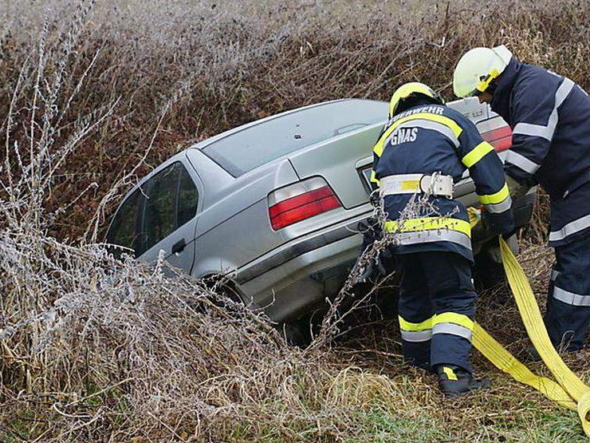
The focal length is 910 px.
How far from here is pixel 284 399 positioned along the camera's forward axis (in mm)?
4129

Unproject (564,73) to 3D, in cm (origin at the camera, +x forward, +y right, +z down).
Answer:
(927, 278, -153)

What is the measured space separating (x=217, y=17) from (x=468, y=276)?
755 centimetres

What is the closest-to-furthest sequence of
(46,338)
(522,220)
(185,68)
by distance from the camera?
(46,338)
(522,220)
(185,68)

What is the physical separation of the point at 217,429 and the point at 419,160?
1686 mm

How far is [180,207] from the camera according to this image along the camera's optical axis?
5.64 m

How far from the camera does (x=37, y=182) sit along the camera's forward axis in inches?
192

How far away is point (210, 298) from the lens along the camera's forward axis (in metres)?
5.17

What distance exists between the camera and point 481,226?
501cm

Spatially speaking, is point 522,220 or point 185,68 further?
point 185,68

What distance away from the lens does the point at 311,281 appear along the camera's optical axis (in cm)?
483

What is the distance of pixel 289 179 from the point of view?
483 cm

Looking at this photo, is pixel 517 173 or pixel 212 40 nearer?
pixel 517 173

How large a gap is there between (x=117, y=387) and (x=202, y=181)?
5.16 ft

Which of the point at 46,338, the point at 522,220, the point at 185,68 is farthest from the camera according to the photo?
the point at 185,68

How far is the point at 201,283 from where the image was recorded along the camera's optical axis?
16.4ft

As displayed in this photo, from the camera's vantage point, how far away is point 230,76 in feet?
34.8

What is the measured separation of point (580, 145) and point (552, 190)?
312mm

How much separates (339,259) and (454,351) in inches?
30.3

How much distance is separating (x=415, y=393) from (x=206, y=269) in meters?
1.47

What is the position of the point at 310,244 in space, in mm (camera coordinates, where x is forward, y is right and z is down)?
(4776, 82, 121)

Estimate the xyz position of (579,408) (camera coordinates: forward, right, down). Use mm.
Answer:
(4007, 1273, 837)

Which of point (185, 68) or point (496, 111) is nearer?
point (496, 111)
